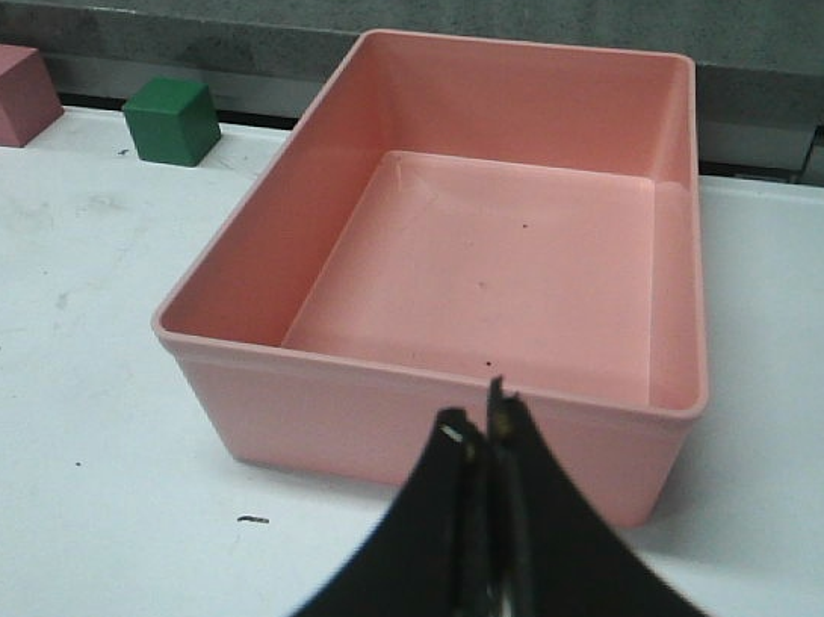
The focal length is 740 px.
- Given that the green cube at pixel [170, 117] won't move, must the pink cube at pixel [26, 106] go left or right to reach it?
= right
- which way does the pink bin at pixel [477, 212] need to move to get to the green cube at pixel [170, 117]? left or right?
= left
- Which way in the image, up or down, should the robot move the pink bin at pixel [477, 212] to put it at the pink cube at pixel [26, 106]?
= up
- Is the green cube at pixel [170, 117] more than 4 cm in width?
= yes
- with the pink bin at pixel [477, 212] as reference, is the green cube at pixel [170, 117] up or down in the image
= up
